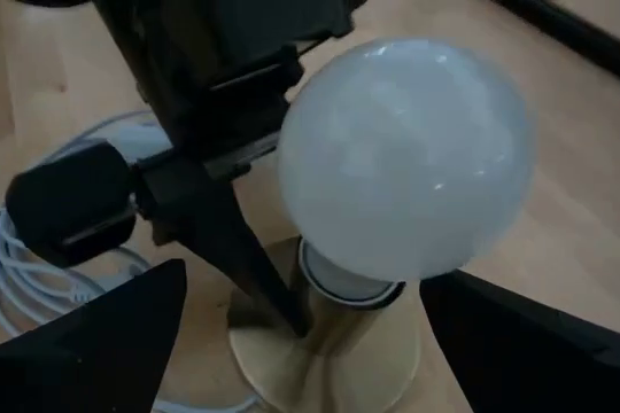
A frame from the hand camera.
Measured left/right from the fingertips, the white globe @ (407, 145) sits 17 millimetres to the right.
